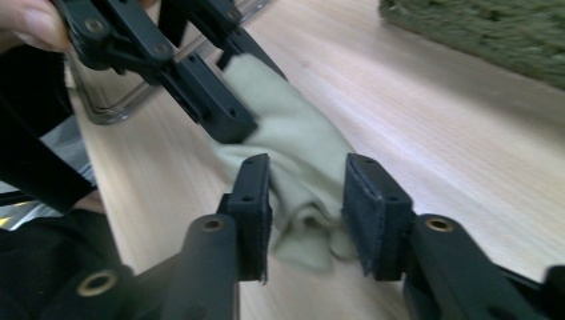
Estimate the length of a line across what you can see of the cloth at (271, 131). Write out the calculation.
Physical size ~ 8.8 cm
Edges: (230, 61), (345, 258)
Size in pixels = sqrt((345 - 230)**2 + (258 - 61)**2) = 228 px
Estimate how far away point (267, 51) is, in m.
0.195
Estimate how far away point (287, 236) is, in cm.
9.7
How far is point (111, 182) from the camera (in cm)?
18.6
